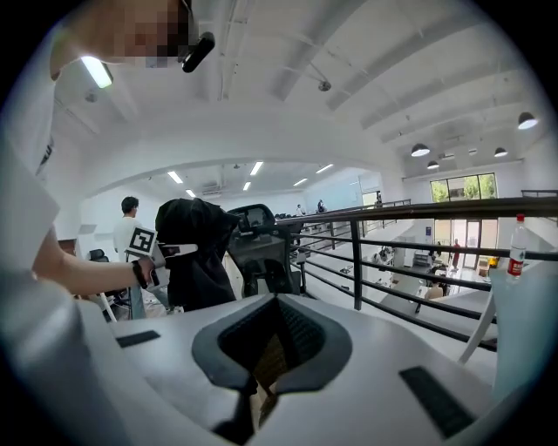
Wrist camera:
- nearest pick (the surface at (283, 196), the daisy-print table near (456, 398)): Not in this picture
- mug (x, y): Not in this picture
- farther object (the surface at (241, 201) | the surface at (302, 124)): The surface at (241, 201)
- the clothing near (196, 260) range from camera: 0.35 m
- the surface at (352, 180) compared to the surface at (384, 227), nearer: The surface at (384, 227)
